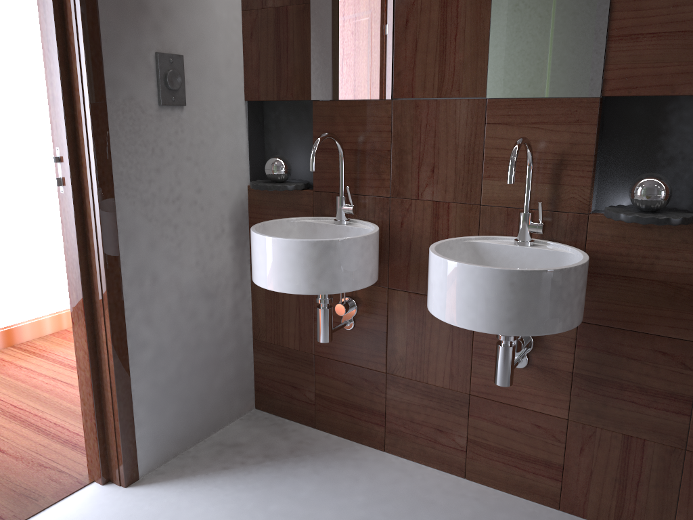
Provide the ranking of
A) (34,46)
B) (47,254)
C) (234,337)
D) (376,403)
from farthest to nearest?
(47,254) → (34,46) → (234,337) → (376,403)

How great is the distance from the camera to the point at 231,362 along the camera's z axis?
94.2 inches

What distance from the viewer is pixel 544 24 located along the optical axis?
1646mm

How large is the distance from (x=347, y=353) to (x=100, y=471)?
933 millimetres

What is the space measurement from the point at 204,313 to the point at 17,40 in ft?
6.38

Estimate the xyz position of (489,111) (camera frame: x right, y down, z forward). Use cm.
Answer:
(42, -44, 178)

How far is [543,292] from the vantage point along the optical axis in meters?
1.44

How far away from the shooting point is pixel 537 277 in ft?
4.67

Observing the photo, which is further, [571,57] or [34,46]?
[34,46]

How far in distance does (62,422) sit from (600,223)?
7.05ft

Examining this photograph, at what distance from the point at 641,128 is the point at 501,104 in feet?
1.28

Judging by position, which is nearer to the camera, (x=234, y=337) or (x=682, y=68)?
(x=682, y=68)

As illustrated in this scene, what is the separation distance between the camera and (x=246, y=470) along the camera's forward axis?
2118mm

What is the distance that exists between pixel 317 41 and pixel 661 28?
1.05 meters

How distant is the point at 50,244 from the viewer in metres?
3.37

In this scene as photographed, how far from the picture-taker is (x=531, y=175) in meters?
1.70

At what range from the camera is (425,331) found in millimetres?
2042

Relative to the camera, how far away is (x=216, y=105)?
2148 mm

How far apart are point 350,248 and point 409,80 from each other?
573mm

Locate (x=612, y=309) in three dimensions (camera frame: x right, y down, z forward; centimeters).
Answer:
(76, 14, 170)

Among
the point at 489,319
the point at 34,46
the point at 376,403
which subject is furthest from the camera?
the point at 34,46

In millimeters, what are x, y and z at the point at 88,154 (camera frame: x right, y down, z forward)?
(-760, -310, 1767)

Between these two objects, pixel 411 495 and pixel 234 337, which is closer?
pixel 411 495
